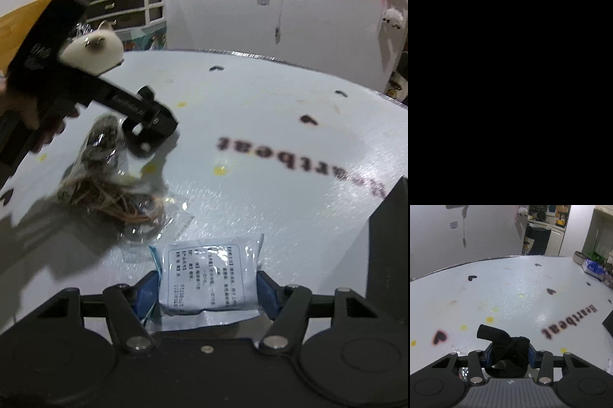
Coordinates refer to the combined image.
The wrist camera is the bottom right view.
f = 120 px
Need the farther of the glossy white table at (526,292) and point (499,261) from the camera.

Point (499,261) is further away.

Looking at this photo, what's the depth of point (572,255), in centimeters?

Roughly 161.7 cm from the viewpoint.

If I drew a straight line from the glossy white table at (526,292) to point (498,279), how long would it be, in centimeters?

approx 8.8 cm

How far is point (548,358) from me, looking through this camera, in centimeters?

Estimated at 8.1 cm.

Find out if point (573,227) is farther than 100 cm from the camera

Yep.

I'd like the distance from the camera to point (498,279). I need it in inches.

It's about 12.5 in away.

